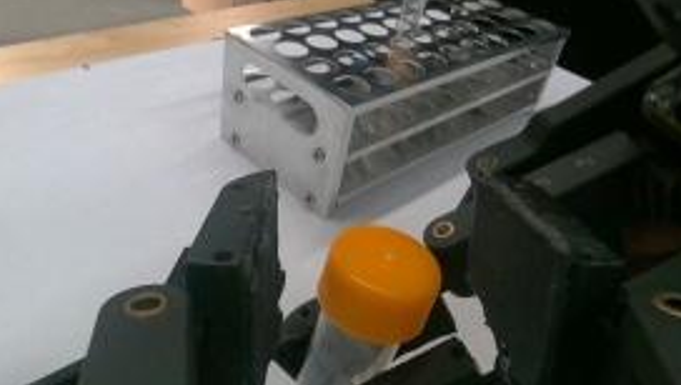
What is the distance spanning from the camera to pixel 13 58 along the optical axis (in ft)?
1.416

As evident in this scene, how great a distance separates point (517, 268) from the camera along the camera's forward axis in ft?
0.271

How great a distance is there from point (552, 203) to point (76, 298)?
21.8 cm

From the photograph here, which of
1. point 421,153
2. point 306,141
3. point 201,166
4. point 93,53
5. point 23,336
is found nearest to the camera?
point 23,336

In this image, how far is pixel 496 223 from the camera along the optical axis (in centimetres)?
9.0

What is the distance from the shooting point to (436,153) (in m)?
0.369

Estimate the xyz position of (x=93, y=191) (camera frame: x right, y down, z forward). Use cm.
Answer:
(-13.6, -0.1, 29.5)

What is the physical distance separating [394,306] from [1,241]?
23.8 centimetres

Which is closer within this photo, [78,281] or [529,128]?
[529,128]

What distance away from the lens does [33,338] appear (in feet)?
0.712

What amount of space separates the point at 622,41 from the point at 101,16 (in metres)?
1.858

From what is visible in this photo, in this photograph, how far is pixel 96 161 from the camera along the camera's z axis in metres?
0.315

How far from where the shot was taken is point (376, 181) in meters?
0.330

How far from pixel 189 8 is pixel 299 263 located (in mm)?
2261

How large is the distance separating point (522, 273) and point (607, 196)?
5.7 cm

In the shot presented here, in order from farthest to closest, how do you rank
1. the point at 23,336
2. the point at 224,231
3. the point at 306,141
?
the point at 306,141
the point at 23,336
the point at 224,231

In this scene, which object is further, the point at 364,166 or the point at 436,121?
the point at 436,121

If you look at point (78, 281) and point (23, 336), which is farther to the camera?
point (78, 281)

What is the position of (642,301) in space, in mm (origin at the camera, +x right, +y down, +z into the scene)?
(37, 13, 67)

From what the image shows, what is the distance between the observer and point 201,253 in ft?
0.246

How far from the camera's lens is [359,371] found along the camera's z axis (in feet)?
0.336

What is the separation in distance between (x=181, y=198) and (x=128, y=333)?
0.812ft

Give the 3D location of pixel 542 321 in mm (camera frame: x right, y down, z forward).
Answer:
(27, 17, 74)
